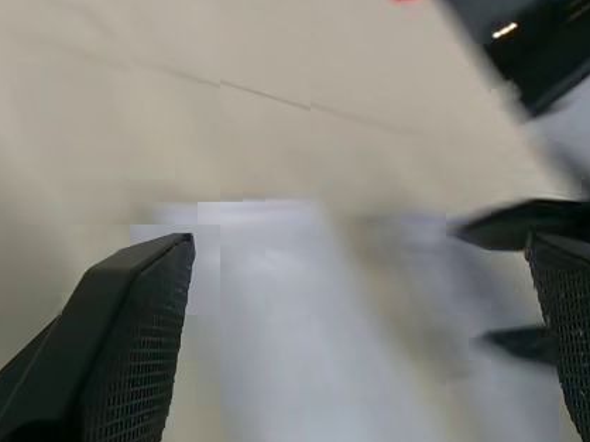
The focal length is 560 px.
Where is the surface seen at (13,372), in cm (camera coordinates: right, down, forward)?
(-3.1, 1.7, 6.2)

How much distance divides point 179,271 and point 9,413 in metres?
0.041

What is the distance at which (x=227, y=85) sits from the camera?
1.069 ft

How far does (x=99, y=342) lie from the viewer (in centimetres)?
6.4

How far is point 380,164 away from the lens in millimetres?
378

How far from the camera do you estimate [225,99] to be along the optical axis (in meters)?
0.316

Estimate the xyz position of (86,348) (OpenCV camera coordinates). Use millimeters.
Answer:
(-23, 14, 63)

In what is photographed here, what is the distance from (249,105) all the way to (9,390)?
0.278 metres

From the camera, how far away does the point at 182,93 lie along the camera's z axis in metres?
0.296

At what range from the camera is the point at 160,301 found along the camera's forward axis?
3.33 inches

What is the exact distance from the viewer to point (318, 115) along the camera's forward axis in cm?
36.8

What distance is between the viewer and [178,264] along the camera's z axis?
0.096 m

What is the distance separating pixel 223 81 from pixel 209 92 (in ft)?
0.065

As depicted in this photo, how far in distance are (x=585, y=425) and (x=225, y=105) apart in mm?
262

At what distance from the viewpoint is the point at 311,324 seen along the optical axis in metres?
0.248

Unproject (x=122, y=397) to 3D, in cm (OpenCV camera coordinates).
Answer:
(-2.1, 2.1, 6.8)

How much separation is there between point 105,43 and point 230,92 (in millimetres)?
73
